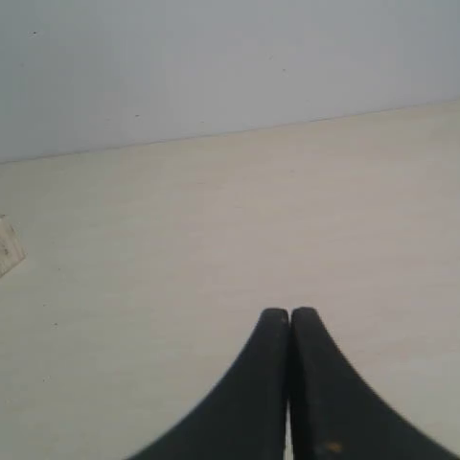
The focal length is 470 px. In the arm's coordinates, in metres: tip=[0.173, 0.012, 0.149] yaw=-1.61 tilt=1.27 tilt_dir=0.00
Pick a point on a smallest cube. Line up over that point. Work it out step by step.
Smallest cube: pixel (2, 249)
Spot straight below the gripper: below the image
Offset right in the image ≈ -0.280 m
Offset up in the image ≈ 0.253 m
Image right, in the arm's axes = (cos(yaw), sin(yaw)) = (cos(-1.61), sin(-1.61)) = (-0.039, -0.999)
Image up, in the arm's axes = (-sin(yaw), cos(yaw)) = (0.999, -0.039)
Move = offset right × image right + offset up × image up = -0.280 × (-0.039, -0.999) + 0.253 × (0.999, -0.039) = (0.264, 0.270) m
Target = tip + move = (0.173, 0.012) + (0.264, 0.270) = (0.437, 0.282) m
Length of the move = √(0.264² + 0.270²) = 0.378 m
Already lined up (within 0.02 m)? 0.378 ≥ 0.02, so no
